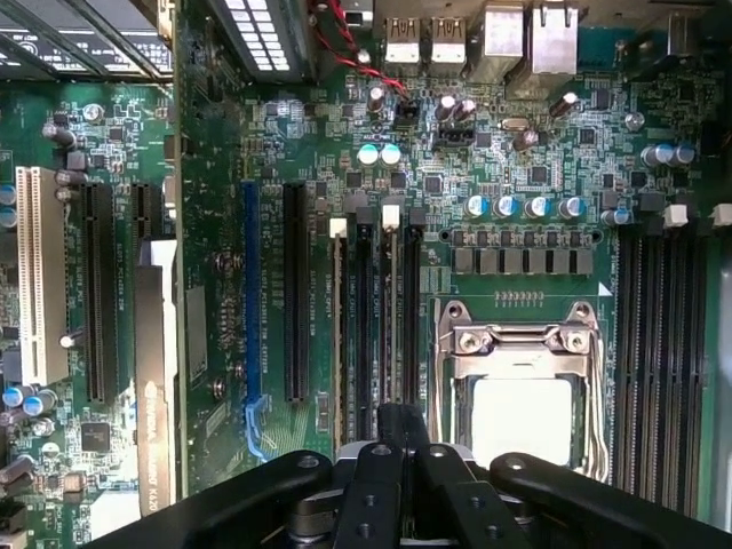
graphics card pixel ... (154, 376)
range to the spot at (658, 340) (m) ... 0.195
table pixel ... No table in this image.
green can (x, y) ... Not found.
distance from camera to the spot at (601, 398) (m) ... 0.194
depth of the white latch at (391, 215) (m) ... 0.172
